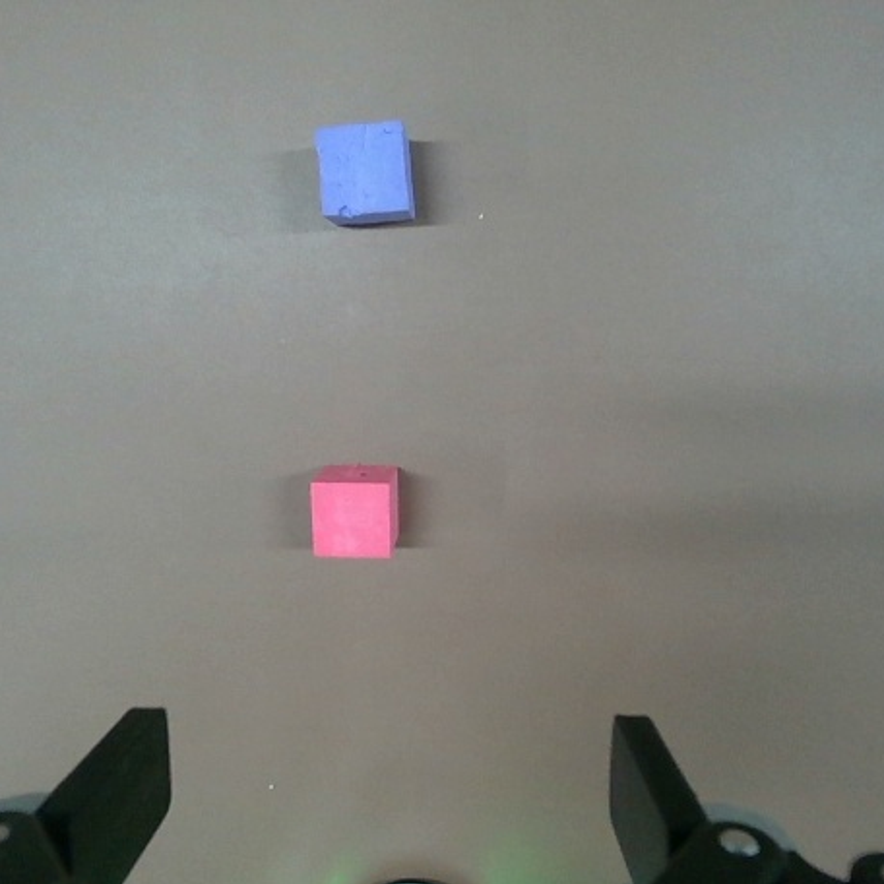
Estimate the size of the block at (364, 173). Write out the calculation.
Physical size ≈ 6.4 cm
Endpoints: (361, 125), (369, 223)
Size in the image = √((369 - 361)² + (223 - 125)²) = 98 px
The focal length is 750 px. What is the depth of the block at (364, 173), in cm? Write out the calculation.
Depth = focal length × physical size / size in the image = 750 × 6.4 / 98 = 49.0 cm
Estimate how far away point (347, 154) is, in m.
0.513
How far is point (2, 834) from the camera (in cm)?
10.4
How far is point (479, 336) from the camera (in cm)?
59.3
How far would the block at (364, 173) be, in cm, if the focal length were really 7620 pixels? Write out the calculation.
Depth = focal length × physical size / size in the image = 7620 × 6.4 / 98 = 497.6 cm
